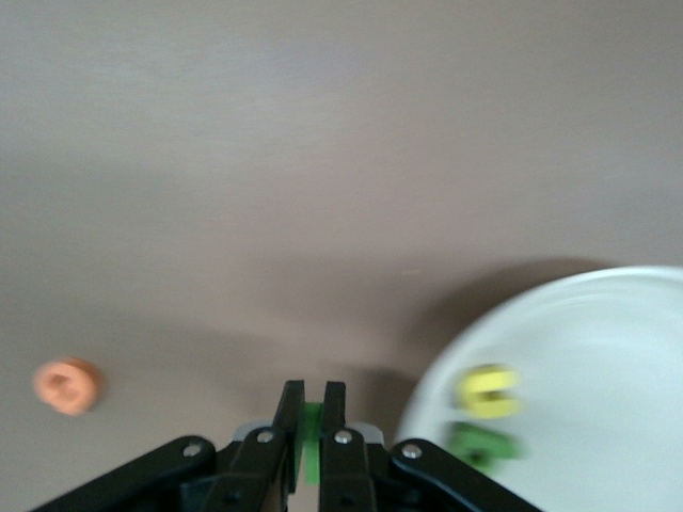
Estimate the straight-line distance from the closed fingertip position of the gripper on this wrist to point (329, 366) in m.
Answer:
0.043

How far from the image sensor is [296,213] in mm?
196

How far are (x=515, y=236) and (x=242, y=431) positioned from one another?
146mm

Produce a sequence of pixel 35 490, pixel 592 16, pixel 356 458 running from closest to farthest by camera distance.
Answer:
pixel 356 458
pixel 592 16
pixel 35 490

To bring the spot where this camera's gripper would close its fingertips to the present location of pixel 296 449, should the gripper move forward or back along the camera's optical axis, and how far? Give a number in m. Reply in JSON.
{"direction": "back", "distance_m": 0.032}

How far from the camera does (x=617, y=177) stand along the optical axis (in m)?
0.191

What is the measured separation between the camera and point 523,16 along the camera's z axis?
7.15 inches

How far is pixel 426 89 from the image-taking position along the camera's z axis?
187mm

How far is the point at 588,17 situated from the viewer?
0.181 meters

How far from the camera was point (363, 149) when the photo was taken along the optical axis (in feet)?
0.627

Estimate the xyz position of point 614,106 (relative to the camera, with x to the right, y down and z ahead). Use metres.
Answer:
(0.123, -0.069, 0.186)

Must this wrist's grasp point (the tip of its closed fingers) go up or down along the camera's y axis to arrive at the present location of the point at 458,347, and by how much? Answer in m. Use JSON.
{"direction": "up", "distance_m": 0.021}

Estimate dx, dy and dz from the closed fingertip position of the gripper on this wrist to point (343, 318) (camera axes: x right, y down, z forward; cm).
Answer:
(1.0, -3.0, 3.9)

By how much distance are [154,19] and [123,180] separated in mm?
74

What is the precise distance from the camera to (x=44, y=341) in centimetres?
20.8

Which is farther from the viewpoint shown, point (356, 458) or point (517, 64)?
point (517, 64)

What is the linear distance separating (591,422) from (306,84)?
0.213 m

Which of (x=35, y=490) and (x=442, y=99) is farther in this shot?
(x=35, y=490)

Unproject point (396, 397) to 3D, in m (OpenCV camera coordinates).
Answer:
(0.026, 0.070, 0.208)

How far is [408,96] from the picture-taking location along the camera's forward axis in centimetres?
18.7

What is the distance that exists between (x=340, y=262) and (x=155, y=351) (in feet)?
0.343

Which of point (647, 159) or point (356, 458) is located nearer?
point (356, 458)

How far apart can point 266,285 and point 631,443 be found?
0.197 meters

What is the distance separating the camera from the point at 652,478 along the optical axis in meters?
0.205

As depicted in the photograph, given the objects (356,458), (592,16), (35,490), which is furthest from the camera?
(35,490)

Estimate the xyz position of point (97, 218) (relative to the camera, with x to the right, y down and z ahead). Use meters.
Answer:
(-0.119, -0.019, 0.198)

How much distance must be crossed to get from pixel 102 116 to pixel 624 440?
29.7cm
